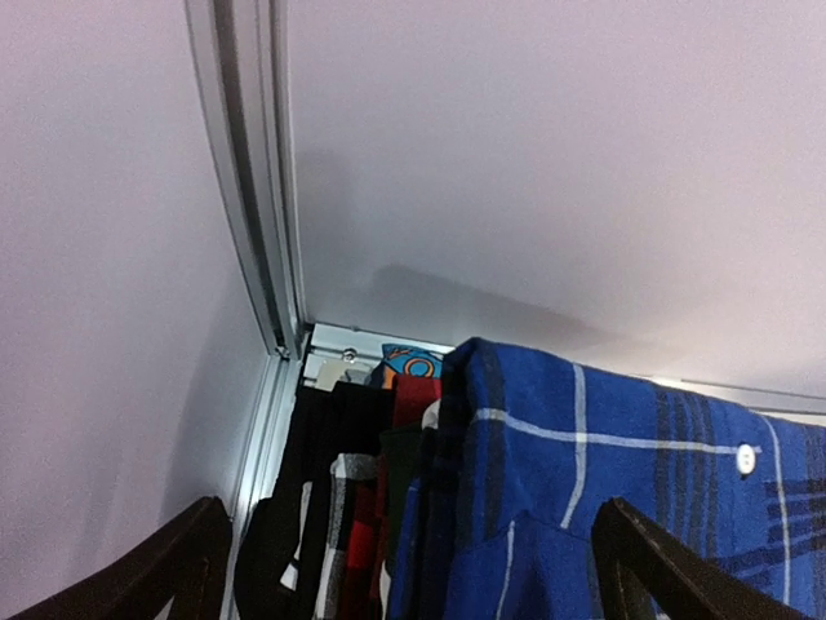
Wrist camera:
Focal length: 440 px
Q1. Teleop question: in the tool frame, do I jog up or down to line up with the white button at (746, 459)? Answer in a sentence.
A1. Shift down.

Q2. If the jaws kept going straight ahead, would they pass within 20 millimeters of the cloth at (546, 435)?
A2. No

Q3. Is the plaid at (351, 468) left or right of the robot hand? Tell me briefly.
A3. Left, judging by the image.

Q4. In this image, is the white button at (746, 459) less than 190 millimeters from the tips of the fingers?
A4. Yes

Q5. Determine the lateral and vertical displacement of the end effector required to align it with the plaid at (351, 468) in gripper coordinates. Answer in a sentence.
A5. The gripper should go 29 millimeters left and 73 millimeters down.

